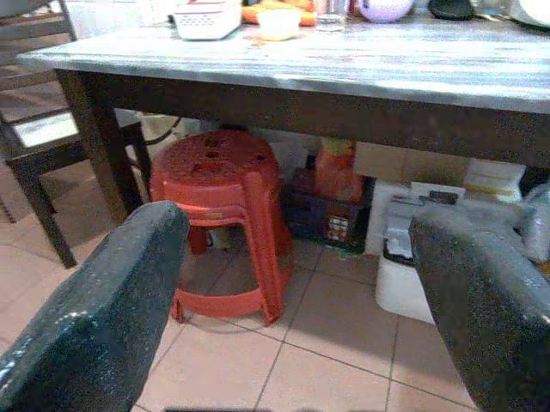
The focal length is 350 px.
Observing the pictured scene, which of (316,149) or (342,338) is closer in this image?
(342,338)

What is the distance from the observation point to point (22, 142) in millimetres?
1033

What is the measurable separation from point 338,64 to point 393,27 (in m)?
0.342

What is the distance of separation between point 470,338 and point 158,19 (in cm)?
134.6

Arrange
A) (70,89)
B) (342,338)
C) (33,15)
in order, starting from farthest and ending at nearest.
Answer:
(33,15) > (342,338) > (70,89)

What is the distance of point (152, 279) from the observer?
0.075 m

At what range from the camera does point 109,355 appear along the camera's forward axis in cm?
6.1

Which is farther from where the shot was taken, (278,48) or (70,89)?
(70,89)

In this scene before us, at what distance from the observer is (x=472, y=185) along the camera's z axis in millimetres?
971

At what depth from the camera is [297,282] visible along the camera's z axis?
1094 mm

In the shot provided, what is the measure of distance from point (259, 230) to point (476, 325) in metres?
0.742

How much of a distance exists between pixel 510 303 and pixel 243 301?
2.857ft

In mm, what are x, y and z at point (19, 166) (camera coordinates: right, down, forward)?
(-699, -94, 952)

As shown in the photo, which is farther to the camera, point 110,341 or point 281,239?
point 281,239

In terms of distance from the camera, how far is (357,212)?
1.119m

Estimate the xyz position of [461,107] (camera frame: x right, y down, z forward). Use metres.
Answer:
(0.225, -0.113, 0.422)

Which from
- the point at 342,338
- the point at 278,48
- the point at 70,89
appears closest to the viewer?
the point at 278,48

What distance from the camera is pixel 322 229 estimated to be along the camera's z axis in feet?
3.967

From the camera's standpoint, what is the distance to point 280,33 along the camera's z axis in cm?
67.4

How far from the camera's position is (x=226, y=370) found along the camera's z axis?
0.880 m

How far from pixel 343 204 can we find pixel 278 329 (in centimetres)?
42.8

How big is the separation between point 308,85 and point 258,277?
1.762 ft

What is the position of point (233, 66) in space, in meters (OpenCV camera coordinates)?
(-0.064, -0.203, 0.525)
